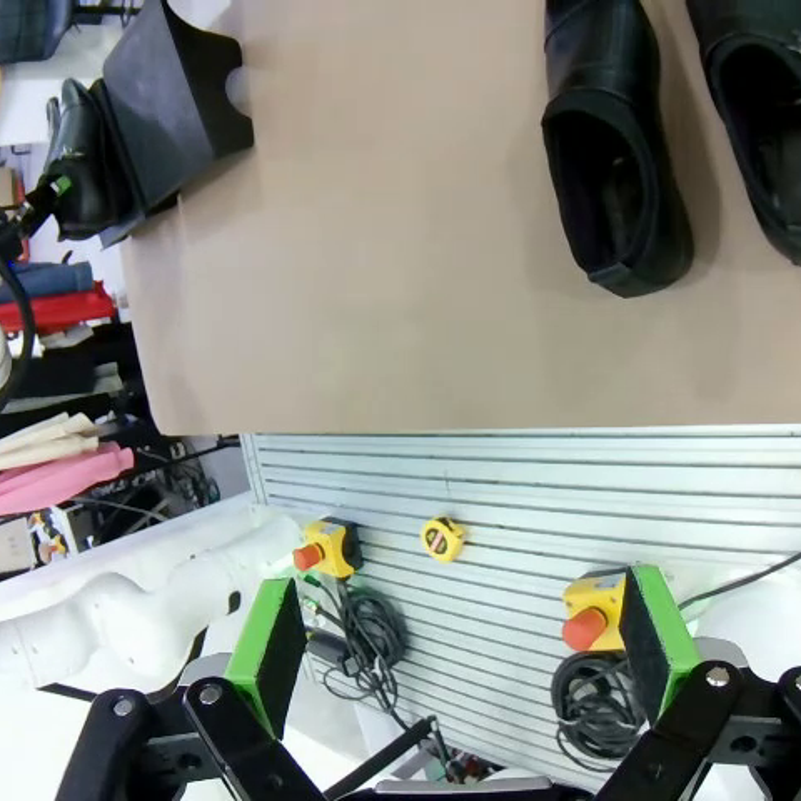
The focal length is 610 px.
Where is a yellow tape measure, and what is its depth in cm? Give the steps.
Position in the image: (443, 538)
Edges: (427, 523), (458, 554)
Apparent size = sqrt((458 - 427)^2 + (554 - 523)^2) = 44 px
Physical size: about 5.9 cm
Depth = focal length * physical size / apparent size = 610 * 5.9 / 44 = 81.8 cm
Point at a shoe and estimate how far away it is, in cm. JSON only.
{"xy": [609, 162], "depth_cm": 38.9}
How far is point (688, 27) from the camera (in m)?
0.35
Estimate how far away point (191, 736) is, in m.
0.10
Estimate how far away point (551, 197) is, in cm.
45.7
